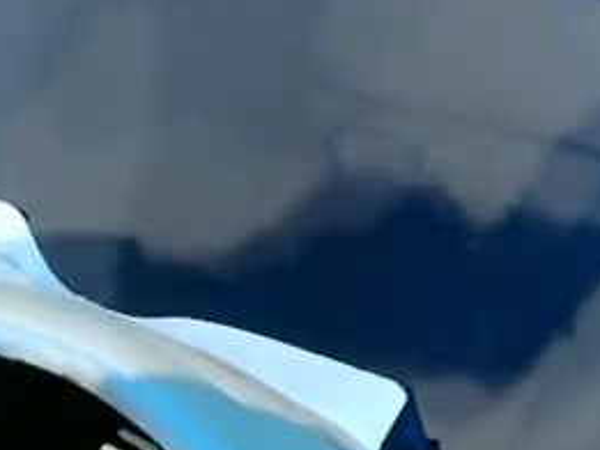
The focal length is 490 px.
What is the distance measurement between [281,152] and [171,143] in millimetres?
79

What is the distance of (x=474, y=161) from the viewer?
31.5 centimetres

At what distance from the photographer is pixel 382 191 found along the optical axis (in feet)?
1.036

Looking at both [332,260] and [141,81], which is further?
[141,81]

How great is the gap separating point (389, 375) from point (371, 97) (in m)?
0.188

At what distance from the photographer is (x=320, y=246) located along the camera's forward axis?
0.313m

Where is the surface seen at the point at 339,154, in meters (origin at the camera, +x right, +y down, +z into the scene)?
(0.025, -0.047, 0.321)

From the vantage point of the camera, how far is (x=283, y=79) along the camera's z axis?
332mm

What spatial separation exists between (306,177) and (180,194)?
0.282ft

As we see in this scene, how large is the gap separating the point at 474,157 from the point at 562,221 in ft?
0.254

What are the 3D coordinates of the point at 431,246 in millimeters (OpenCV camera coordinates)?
(85, 14, 309)

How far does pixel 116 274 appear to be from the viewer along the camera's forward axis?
32.1cm

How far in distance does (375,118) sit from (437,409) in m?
0.201

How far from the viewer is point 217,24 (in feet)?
1.123

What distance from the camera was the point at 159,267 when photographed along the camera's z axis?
319mm

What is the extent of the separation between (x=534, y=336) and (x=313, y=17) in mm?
279

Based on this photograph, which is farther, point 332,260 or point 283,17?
point 283,17

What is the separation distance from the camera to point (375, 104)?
32.5cm

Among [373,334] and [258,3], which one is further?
[258,3]

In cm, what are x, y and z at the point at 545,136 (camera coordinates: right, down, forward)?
(17.1, -7.0, 31.5)

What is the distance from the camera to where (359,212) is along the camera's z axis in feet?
1.033
